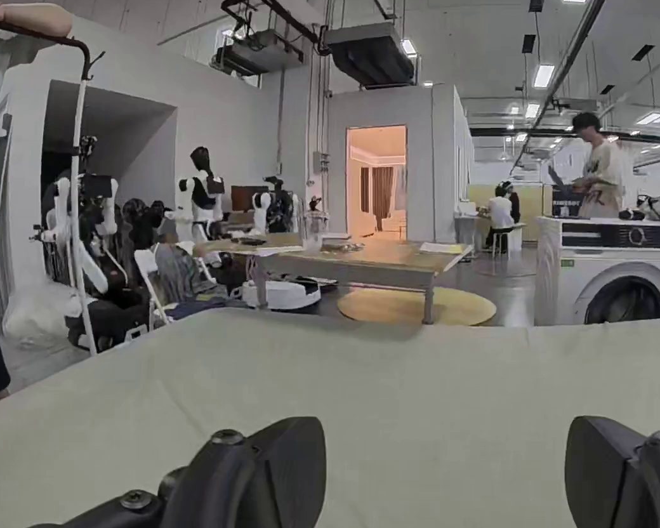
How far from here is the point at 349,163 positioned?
643.2 centimetres

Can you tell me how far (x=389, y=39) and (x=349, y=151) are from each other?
2.309 m

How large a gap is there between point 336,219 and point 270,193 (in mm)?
3644

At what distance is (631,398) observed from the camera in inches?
16.29

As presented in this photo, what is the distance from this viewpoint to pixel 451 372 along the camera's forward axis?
0.645 meters

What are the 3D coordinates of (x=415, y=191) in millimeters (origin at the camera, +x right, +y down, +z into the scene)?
(1425, -1239, 5977)

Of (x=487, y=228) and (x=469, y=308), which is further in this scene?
(x=487, y=228)

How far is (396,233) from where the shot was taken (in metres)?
6.520

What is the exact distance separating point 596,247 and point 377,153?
5.779 meters

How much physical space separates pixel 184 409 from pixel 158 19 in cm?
750.5

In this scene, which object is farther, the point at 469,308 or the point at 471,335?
the point at 469,308

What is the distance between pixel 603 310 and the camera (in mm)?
1041

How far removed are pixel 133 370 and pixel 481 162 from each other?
775.8 cm

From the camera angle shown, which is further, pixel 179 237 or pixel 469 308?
pixel 179 237

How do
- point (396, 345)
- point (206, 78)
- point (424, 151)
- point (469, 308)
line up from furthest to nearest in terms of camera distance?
point (424, 151) > point (206, 78) > point (469, 308) > point (396, 345)

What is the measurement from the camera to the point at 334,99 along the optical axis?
20.755ft

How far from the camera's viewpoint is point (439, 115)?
564.1 centimetres

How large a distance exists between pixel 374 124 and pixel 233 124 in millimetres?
2433

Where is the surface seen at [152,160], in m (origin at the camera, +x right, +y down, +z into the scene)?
(-2.554, -1.370, 4.687)

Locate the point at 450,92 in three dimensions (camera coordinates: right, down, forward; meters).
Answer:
(1.933, -2.991, 5.528)

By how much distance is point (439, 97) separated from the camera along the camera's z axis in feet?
18.384

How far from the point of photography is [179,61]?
4.313m

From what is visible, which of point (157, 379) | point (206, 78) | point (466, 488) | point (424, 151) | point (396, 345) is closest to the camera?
point (466, 488)
